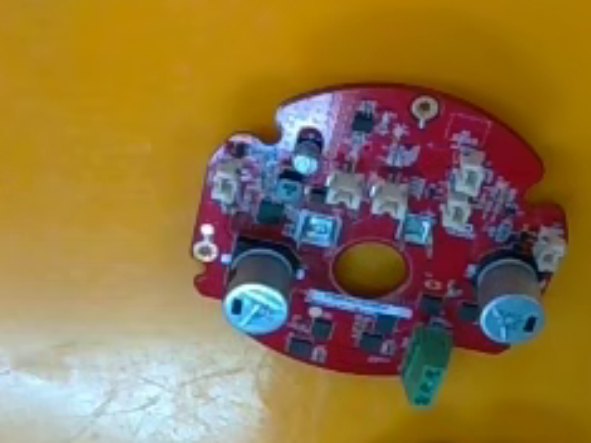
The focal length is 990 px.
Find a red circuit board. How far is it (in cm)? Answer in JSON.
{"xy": [406, 169], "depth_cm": 23.8}
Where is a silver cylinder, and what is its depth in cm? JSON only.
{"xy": [509, 303], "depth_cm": 24.2}
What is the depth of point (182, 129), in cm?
24.5
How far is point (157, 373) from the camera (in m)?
0.273
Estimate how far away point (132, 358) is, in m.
0.271
